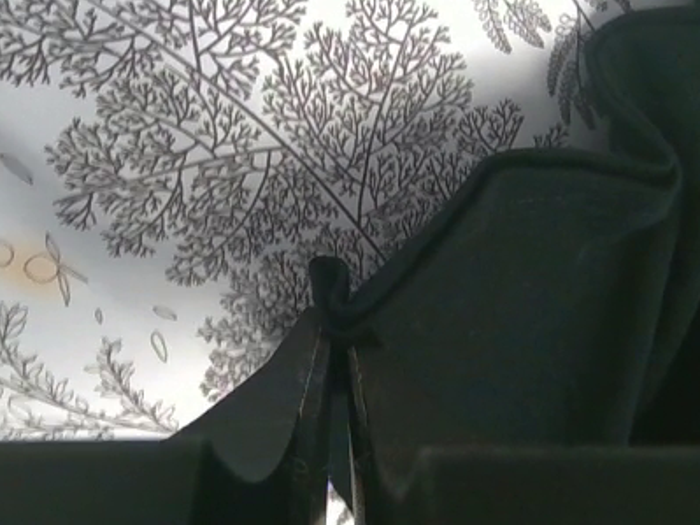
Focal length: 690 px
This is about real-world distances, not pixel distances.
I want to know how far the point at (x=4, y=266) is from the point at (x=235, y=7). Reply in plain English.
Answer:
About 7.0cm, straight-line.
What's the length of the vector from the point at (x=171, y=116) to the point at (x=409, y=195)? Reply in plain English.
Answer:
Approximately 5.6cm.
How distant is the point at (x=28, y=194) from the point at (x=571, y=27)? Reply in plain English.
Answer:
approx 11.7cm
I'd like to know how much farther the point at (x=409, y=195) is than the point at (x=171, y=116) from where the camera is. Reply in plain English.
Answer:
About 2.5cm.
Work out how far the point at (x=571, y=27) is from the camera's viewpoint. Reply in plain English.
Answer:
Its depth is about 14.5cm.
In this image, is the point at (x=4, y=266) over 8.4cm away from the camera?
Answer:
yes
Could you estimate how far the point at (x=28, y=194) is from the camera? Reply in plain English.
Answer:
13.3cm or so.
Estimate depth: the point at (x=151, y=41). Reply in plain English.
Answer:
Estimated at 12.4cm.
